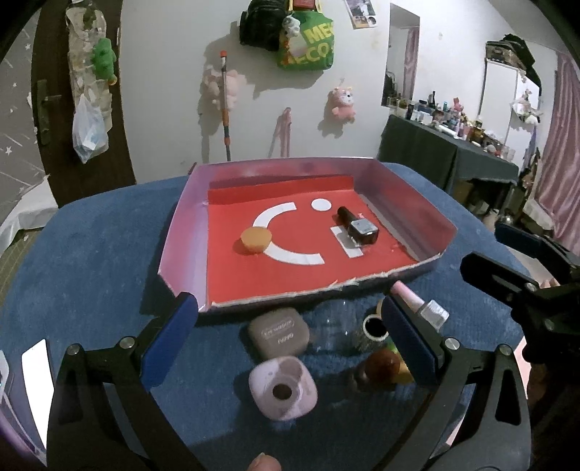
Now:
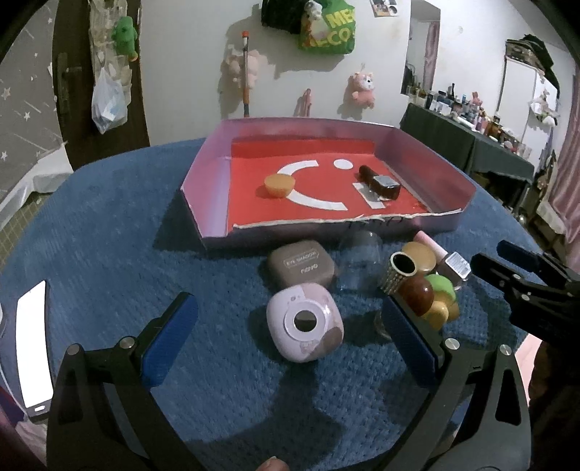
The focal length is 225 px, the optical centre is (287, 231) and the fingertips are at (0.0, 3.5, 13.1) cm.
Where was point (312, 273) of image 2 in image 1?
[288, 342]
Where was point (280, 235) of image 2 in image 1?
[257, 306]
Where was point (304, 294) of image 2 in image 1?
[280, 369]
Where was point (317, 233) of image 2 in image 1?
[292, 301]
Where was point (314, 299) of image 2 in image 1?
[289, 373]
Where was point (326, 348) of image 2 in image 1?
[302, 410]
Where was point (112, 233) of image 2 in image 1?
[99, 292]
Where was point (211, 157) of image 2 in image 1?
[188, 207]
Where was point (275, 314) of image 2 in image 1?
[256, 386]
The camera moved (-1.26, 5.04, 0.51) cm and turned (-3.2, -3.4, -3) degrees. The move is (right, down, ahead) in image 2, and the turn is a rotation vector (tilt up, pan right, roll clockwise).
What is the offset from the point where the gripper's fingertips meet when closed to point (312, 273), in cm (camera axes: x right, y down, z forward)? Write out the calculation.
In image 1: (288, 342)
Lens distortion: too large to triangulate
Depth ≈ 16.7 cm
Right of the camera = (x - centre x) * depth / focal length = (312 - 287) * 16.7 / 225 = 1.9 cm
Down from the camera = (y - centre y) * depth / focal length = (273 - 231) * 16.7 / 225 = 3.1 cm
Offset = (right, down, depth) - fingertips = (1.9, 3.1, 16.7) - (0.0, 3.5, 13.1) = (1.9, -0.4, 3.6) cm
If I closed now, would that point be between the fingertips? no
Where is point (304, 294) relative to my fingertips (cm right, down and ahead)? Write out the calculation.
In image 1: (280, 369)
Lens distortion: too large to triangulate
Depth ≈ 13.7 cm
Right of the camera ≈ 1.0 cm
Down from the camera ≈ 4.0 cm
Offset = (right, down, depth) - fingertips = (1.0, 4.0, 13.7) - (0.0, 3.5, 13.1) = (1.0, 0.5, 0.6) cm
If I closed now, would that point be between the fingertips? yes
